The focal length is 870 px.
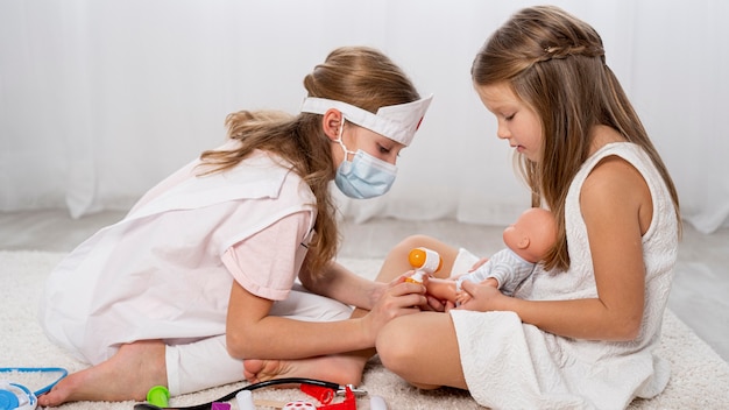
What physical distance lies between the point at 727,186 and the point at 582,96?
5.31ft

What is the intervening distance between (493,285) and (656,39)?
158 cm

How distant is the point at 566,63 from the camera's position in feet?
4.50

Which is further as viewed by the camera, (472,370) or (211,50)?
(211,50)

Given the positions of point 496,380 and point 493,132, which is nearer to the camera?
point 496,380

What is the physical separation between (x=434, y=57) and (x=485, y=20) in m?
0.20

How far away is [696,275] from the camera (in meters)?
2.27

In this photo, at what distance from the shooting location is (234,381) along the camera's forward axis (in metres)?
1.56

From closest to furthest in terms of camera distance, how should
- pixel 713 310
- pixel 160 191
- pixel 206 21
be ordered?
pixel 160 191 → pixel 713 310 → pixel 206 21

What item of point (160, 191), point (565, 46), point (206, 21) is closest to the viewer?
point (565, 46)

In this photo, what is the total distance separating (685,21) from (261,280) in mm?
1894

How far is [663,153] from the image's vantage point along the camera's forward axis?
2832mm

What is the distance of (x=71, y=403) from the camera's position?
1466 millimetres

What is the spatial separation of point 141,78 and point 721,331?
198 cm

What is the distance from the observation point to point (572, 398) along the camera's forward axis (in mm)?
1354

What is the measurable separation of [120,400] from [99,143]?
5.44ft

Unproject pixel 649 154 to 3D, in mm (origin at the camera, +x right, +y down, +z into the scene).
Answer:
(464, -83, 1415)

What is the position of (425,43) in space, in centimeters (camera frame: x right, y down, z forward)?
(20, -53, 283)

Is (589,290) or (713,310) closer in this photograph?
(589,290)

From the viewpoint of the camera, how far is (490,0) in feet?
9.10

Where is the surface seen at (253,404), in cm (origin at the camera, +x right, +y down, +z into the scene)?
(-18, 32, 139)

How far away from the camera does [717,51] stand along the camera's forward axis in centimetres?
274

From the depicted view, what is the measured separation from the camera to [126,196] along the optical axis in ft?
9.86
